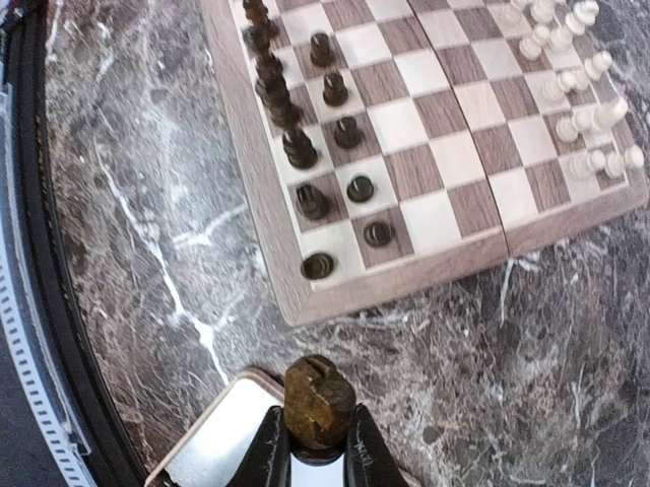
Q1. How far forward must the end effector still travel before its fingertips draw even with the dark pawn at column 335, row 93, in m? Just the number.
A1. 0.146

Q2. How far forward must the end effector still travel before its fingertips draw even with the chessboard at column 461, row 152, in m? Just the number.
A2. 0.136

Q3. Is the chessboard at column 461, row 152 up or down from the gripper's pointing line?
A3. up

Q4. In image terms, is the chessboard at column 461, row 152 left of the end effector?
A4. no

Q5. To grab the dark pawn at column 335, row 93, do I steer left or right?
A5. right

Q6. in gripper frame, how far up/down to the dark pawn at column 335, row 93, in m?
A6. 0.085 up

